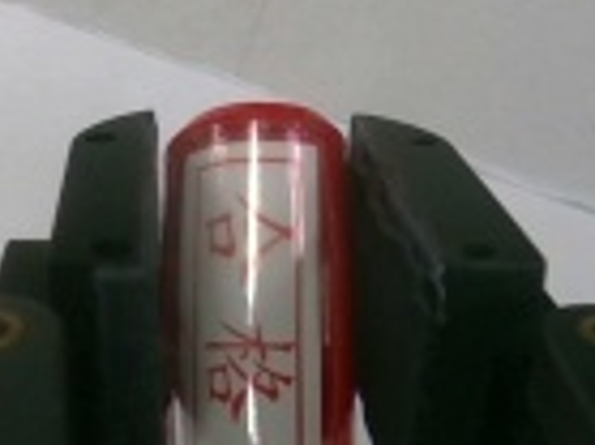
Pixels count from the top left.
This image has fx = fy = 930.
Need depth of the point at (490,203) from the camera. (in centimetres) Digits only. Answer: 9.6
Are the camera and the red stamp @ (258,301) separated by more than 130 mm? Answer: No.
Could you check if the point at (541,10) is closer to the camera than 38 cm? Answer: Yes.
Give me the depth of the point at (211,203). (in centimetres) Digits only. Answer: 10.5
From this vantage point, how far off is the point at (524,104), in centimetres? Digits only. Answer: 19.5
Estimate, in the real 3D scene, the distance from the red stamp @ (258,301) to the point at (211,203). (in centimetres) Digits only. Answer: 1.3
